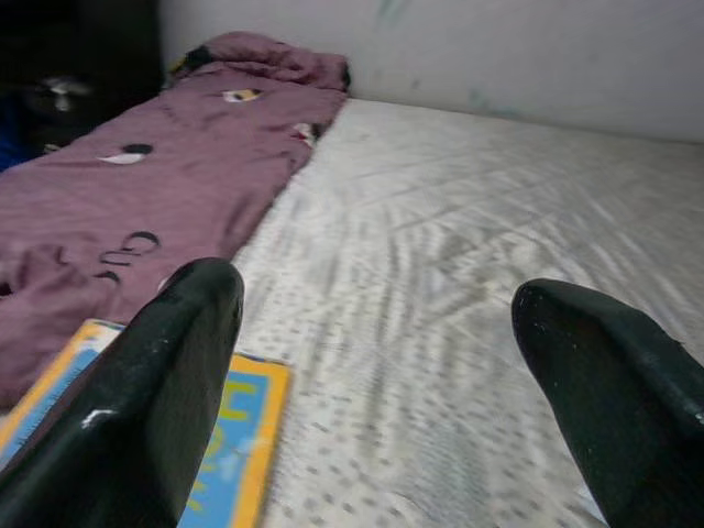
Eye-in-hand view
How do pixel (600, 341) and pixel (427, 294) compare, which is closer to the camera?
pixel (600, 341)
How far would I have to move to get from pixel (427, 294) to pixel (301, 406) in a straight line?
0.225m
From the camera, how far is pixel (344, 336)?
0.470m
the camera and pixel (342, 221) less than 1.3m apart?
yes
between pixel (226, 257) and pixel (21, 439) which is further from camera
pixel (226, 257)
